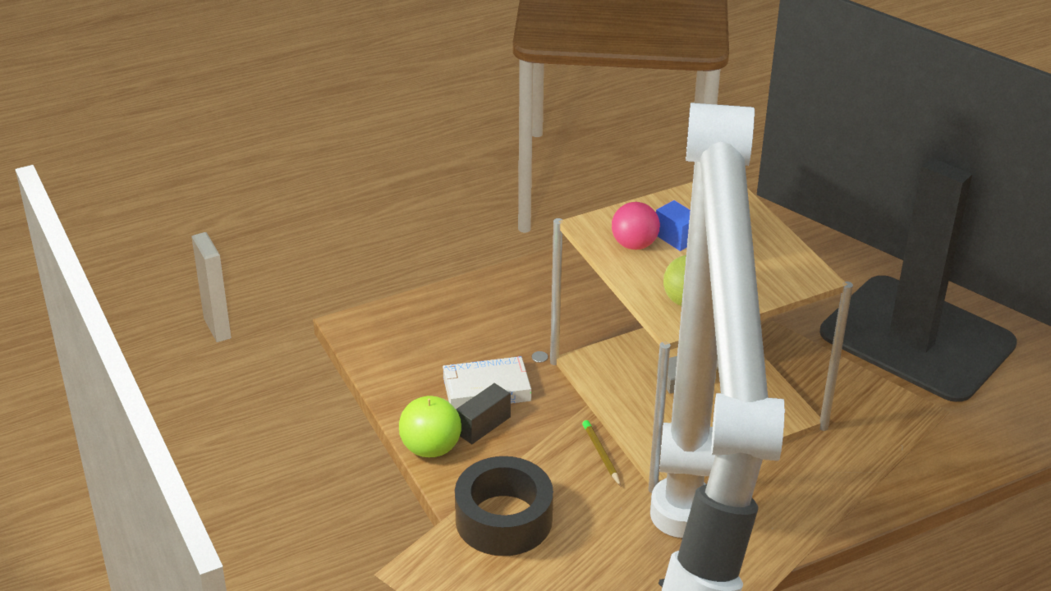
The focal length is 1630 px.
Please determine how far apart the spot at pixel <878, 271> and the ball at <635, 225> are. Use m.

0.53

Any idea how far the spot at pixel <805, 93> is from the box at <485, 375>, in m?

0.54

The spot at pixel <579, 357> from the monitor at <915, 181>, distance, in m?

0.48

